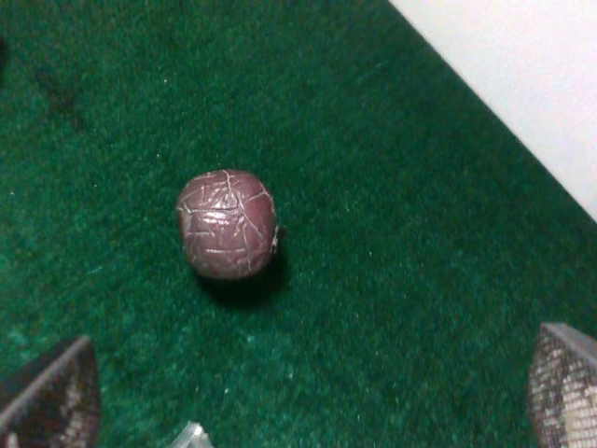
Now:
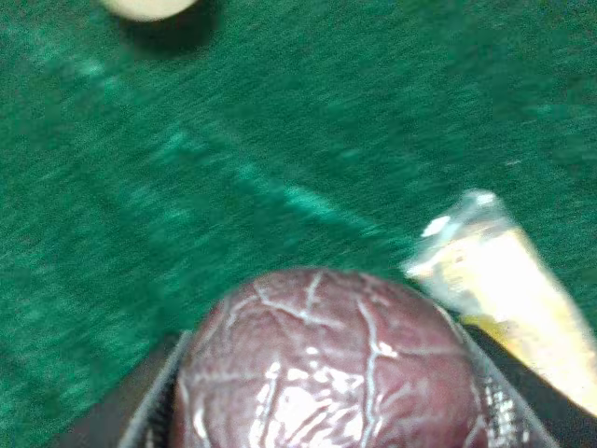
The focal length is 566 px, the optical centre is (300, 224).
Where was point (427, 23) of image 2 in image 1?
[147, 279]
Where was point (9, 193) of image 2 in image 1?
out of view
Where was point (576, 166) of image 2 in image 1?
[284, 386]
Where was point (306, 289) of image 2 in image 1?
moved
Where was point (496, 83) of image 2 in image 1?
[211, 323]
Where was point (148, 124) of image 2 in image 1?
out of view
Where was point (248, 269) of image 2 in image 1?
out of view
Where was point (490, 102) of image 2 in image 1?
[206, 339]
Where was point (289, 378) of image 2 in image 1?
moved
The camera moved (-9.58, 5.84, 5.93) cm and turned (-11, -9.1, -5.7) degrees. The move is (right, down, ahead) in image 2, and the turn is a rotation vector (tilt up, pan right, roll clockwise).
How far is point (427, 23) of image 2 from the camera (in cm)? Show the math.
Match in image 1: (147, 279)
Lens distortion: small
Without the rotation = (147, 279) rotated by (11, 9.1, 5.7) degrees = (241, 159)
Shift in x = 241 − 427 = -186 px
Pixels from centre = 241 − 300 = -59 px
Depth = (focal length × move right − pixels from centre × move ahead) ÷ shift = (566 × (-9.58) − (-59) × 5.93) ÷ (-186) = (-5422.28 − (-349.87)) ÷ (-186) = -5072.41 ÷ (-186) = 27.3 cm
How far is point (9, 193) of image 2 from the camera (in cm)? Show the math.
Match in image 1: out of view, so can't triangulate
Depth by eye ≈ 26.7 cm
